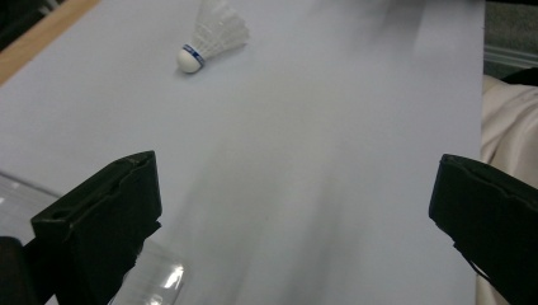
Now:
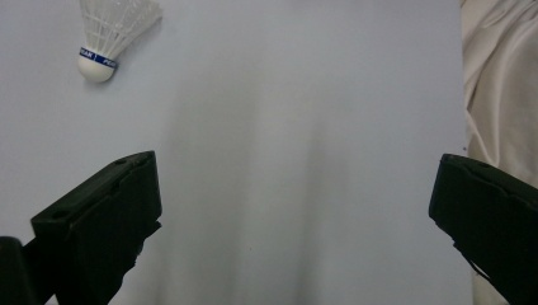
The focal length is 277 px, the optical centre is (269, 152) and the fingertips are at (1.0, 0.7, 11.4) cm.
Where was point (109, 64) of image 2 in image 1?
[199, 61]
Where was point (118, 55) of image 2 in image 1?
[207, 58]
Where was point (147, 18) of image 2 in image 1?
[239, 37]
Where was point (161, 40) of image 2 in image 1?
[241, 57]
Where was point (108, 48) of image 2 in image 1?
[203, 49]
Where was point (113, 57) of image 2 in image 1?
[204, 57]
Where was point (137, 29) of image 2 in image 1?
[229, 43]
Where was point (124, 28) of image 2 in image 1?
[220, 39]
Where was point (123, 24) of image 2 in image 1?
[220, 36]
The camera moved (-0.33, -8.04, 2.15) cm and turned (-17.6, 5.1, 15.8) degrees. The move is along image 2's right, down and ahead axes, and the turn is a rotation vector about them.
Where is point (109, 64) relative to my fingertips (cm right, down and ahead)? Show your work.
In image 1: (199, 61)
Lens distortion: small
Corrected for the turn = (199, 61) rotated by (17.6, -5.1, -15.8) degrees = (119, -19)
Shift in y = -19 - 64 = -83 px
Pixels from centre = -19 - 152 = -171 px
Depth = (focal length * move down - pixels from centre * move ahead) / shift = (277 * (-8.04) - (-171) * 2.15) / (-83) = (-2227.08 - (-367.65)) / (-83) = -1859.43 / (-83) = 22.4 cm
Right of the camera ~ -13.1 cm
Down from the camera ~ -7.2 cm
Offset = (right, down, depth) - fingertips = (-13.1, -7.2, 22.4) - (1.0, 0.7, 11.4) = (-14.1, -7.9, 11.0) cm
Is that point where the fingertips would close? no
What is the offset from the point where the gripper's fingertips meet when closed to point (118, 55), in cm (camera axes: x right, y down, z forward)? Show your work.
In image 1: (207, 58)
Lens distortion: small
Corrected for the turn = (207, 58) rotated by (17.6, -5.1, -15.8) degrees = (127, -25)
Shift in y = -25 - 55 = -80 px
Pixels from centre = -25 - 152 = -177 px
Depth = (focal length * move down - pixels from centre * move ahead) / shift = (277 * (-8.04) - (-177) * 2.15) / (-80) = (-2227.08 - (-380.55)) / (-80) = -1846.53 / (-80) = 23.1 cm
Right of the camera ~ -12.7 cm
Down from the camera ~ -8.2 cm
Offset = (right, down, depth) - fingertips = (-12.7, -8.2, 23.1) - (1.0, 0.7, 11.4) = (-13.7, -8.9, 11.7) cm
Is that point where the fingertips would close? no
